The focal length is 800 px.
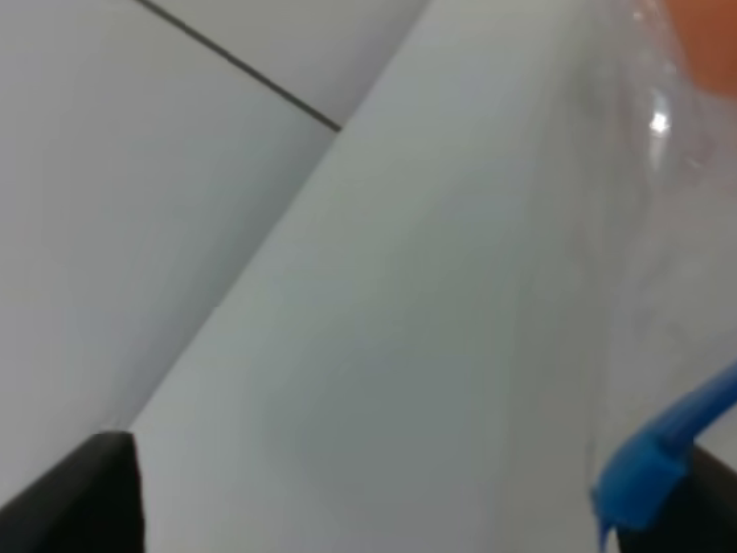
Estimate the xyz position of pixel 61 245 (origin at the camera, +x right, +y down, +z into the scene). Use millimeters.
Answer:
(-133, -13, 349)

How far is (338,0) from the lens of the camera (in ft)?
1.055

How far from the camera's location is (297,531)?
0.958ft

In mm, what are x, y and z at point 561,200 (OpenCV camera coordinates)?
(60, -24, 254)

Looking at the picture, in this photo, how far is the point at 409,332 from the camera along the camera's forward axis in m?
0.280

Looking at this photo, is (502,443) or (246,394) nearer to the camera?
(502,443)

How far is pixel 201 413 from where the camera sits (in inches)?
13.64

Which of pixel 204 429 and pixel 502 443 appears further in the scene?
pixel 204 429

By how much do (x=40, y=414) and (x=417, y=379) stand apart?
21.4 cm

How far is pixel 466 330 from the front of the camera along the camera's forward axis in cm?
26.5

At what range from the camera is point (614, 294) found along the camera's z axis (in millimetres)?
235

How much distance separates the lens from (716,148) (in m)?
0.224

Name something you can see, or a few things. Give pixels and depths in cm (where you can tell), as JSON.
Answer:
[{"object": "bag", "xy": [672, 205], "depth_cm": 23.0}, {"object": "orange fruit", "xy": [725, 28]}, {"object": "blue zip strip", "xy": [704, 413]}]

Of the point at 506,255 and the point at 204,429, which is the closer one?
the point at 506,255

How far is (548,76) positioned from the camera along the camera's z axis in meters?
0.266

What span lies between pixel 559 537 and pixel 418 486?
0.171 feet

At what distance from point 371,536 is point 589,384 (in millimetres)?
91
